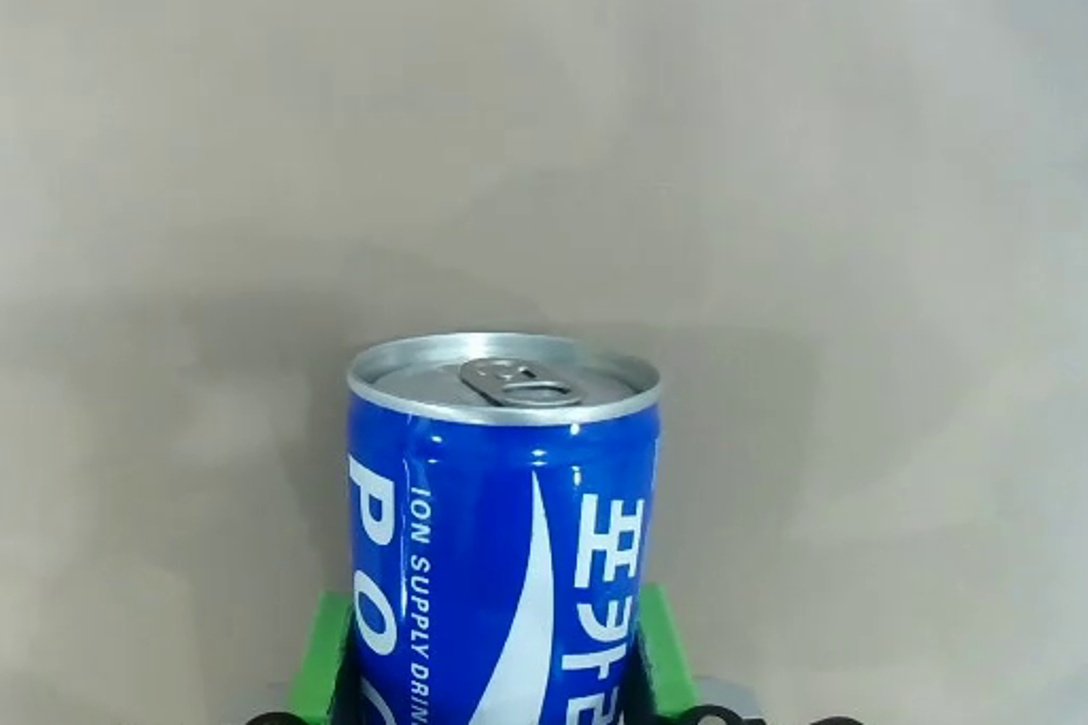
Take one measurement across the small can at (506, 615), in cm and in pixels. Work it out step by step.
Real size: about 4.5 cm
Edge pixels: (355, 615), (635, 615)
Size in the image = 635 - 355 = 280 px
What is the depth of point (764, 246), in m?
0.141
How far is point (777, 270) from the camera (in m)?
0.142
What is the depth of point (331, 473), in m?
0.161
